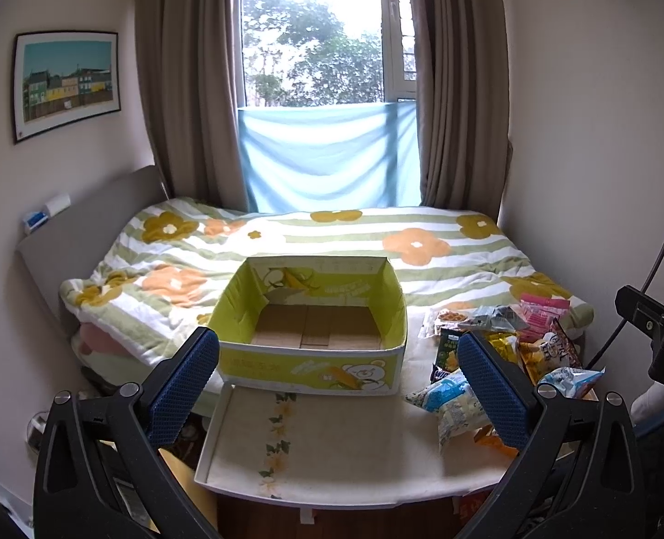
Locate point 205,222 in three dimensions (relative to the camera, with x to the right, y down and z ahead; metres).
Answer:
(-0.745, -0.265, 1.527)

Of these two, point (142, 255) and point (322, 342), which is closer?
point (322, 342)

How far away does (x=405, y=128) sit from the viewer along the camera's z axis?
1.551m

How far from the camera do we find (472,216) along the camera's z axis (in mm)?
1491

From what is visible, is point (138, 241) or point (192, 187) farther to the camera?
point (192, 187)

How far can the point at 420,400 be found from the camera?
0.417 meters

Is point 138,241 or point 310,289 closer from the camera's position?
point 310,289

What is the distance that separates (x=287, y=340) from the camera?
1.952 ft

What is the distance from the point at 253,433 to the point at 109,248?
1279 mm

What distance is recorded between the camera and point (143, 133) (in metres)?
1.459

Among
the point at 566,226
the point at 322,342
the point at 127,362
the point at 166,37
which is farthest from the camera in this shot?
the point at 166,37

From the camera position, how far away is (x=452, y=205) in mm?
1687

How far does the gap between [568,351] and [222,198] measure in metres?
1.889

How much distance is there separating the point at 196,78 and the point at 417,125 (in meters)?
1.463

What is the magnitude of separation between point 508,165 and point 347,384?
1660 mm

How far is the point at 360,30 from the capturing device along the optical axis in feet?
4.307

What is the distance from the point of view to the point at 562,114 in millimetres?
796

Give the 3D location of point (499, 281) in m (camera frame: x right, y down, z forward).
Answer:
(0.666, 0.057, 0.984)

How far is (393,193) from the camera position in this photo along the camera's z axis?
1765mm

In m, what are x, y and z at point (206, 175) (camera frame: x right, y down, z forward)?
(-0.871, -0.637, 1.733)

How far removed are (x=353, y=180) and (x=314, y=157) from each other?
28.6cm

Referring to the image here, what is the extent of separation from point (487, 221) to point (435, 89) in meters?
0.827

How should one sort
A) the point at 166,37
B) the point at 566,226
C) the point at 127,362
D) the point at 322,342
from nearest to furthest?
the point at 322,342
the point at 127,362
the point at 566,226
the point at 166,37
